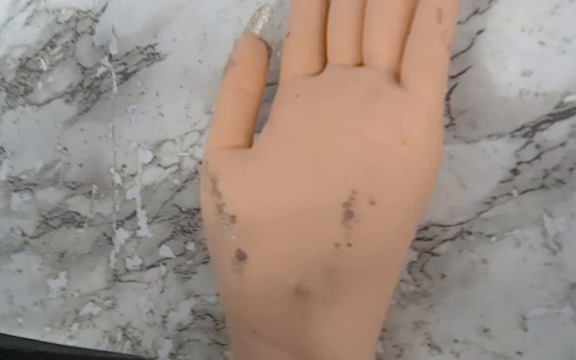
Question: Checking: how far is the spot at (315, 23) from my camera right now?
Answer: roughly 18.3 cm

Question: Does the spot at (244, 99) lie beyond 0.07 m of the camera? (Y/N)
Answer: Y

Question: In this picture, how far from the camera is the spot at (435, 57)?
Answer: roughly 16.1 cm

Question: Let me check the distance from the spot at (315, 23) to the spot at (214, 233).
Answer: roughly 8.3 cm

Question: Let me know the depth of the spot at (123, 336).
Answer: roughly 20.8 cm

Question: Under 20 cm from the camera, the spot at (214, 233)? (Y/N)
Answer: Y

